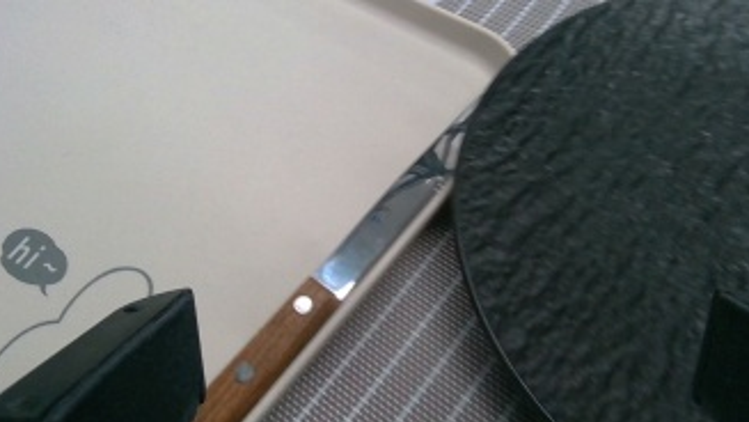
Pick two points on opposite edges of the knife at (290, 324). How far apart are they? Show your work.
Actual size ≈ 1.4 cm
Edge pixels: (276, 312), (309, 341)
Size in the image = sqrt((309 - 276)^2 + (341 - 312)^2) = 44 px
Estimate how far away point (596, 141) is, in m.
0.180
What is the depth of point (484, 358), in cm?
16.3
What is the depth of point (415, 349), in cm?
16.6
